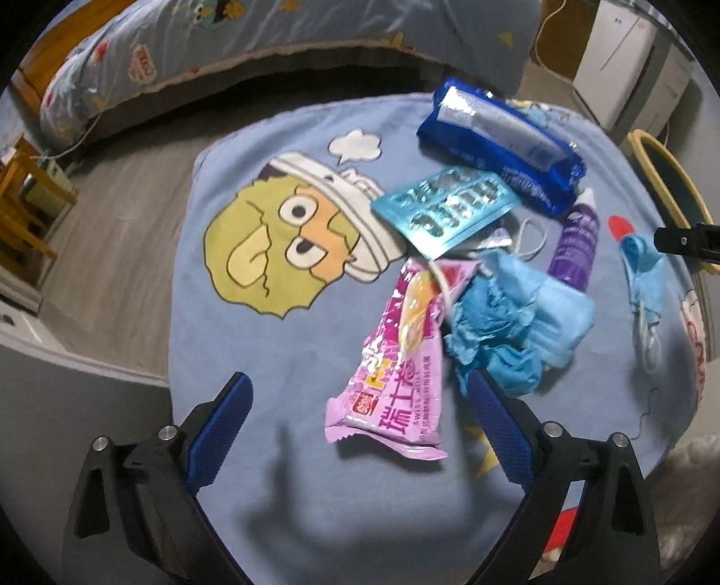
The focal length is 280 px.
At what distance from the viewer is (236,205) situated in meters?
0.198

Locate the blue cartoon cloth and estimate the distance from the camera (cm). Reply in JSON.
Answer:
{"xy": [293, 450], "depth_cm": 13.8}

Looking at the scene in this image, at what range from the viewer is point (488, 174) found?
18.5 cm

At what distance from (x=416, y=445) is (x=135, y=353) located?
545 millimetres

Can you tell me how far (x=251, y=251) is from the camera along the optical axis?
0.599 feet

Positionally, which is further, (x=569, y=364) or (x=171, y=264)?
(x=171, y=264)

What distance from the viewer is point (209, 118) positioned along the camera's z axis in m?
0.635

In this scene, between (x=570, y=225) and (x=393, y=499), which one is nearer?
(x=393, y=499)

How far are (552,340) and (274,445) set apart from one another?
0.544 feet

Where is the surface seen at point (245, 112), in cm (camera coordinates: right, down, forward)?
(-33.2, -53.5, 62.0)

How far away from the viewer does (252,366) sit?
155 millimetres

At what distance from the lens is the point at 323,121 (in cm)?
22.6

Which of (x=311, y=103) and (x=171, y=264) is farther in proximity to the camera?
(x=311, y=103)

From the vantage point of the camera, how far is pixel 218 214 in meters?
0.195

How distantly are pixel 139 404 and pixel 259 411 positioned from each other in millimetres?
213

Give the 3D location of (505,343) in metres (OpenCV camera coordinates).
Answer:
(0.072, 0.023, 0.123)

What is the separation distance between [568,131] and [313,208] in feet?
1.013

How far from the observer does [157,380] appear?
0.885 feet
